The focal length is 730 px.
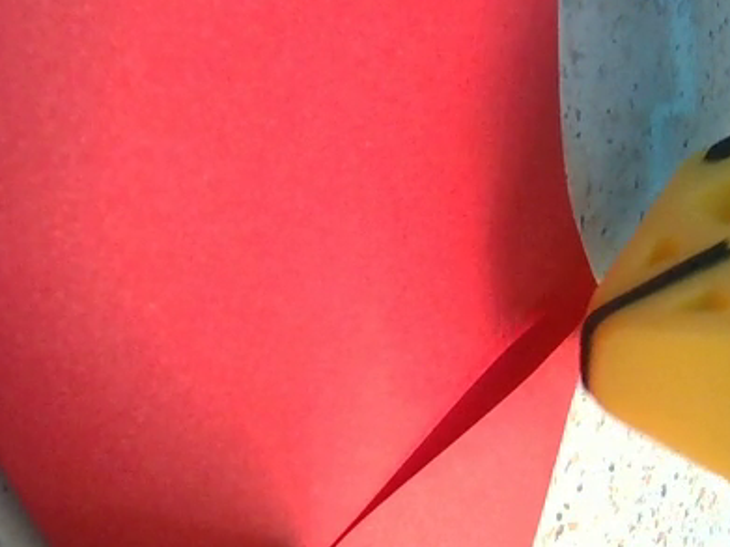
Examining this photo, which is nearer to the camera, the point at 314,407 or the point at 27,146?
the point at 27,146

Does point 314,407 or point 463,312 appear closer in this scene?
point 314,407

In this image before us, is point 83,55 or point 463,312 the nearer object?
point 83,55

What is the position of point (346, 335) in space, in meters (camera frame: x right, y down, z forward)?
(-0.002, 0.008, 0.093)

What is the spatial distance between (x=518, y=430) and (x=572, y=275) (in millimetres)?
29

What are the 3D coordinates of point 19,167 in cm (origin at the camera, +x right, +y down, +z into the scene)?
(-3.0, -0.9, 6.1)

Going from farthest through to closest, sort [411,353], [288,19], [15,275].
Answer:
1. [411,353]
2. [288,19]
3. [15,275]

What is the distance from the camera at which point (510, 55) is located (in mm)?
112

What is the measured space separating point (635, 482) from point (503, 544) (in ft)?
0.186

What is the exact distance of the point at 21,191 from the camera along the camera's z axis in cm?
6.1

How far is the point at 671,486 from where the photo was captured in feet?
0.614

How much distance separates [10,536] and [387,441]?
5.2 centimetres

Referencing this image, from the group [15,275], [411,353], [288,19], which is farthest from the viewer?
[411,353]

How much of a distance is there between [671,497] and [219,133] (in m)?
0.163

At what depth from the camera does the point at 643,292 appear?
0.336ft

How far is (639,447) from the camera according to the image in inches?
6.65

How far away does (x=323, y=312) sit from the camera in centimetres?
9.0

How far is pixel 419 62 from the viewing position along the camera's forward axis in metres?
0.098

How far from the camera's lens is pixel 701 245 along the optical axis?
10.5cm

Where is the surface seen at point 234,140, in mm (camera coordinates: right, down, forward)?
(-14, -14, 78)

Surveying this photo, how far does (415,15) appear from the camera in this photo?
96mm

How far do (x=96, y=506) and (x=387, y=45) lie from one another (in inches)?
2.52
